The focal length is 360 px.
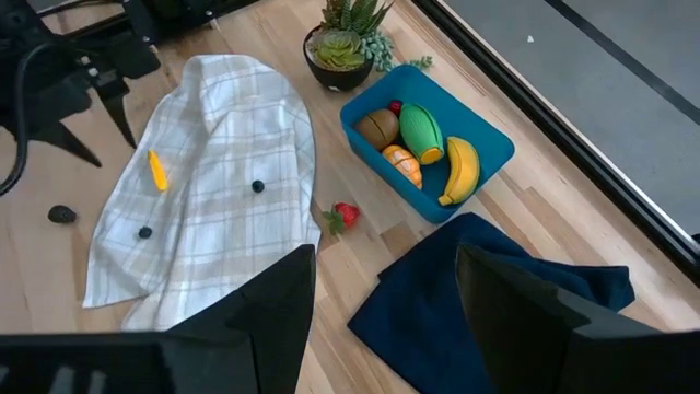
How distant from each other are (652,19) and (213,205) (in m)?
2.31

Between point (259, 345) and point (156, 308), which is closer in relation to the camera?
point (259, 345)

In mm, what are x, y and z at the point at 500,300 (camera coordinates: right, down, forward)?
(32, 23, 79)

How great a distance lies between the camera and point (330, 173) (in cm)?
47.6

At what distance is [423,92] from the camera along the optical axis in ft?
1.54

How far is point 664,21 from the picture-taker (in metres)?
1.76

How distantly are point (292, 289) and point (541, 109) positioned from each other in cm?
51.6

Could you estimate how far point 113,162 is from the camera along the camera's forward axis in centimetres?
49.3

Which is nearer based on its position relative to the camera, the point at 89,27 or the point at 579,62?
the point at 89,27

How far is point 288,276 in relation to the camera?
0.269 feet

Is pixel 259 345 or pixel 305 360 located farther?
pixel 305 360

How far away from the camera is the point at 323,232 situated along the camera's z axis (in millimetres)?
442

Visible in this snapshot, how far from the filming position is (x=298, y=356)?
0.282 feet

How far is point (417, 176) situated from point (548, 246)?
179 mm

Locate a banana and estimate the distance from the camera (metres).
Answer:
(463, 170), 0.436 metres

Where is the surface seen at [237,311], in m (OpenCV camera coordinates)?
(-0.022, 0.021, 0.065)

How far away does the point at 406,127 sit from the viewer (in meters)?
0.46

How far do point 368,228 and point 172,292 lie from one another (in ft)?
0.77

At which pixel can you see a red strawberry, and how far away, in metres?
(345, 215), 0.421 metres
